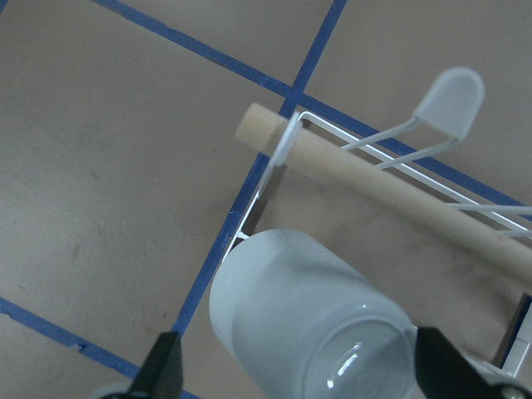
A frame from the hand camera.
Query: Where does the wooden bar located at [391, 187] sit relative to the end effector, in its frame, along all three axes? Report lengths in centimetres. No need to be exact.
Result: right: 3cm, up: 7cm, back: 3cm
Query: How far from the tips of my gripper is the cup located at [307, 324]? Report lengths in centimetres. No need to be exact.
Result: 3cm
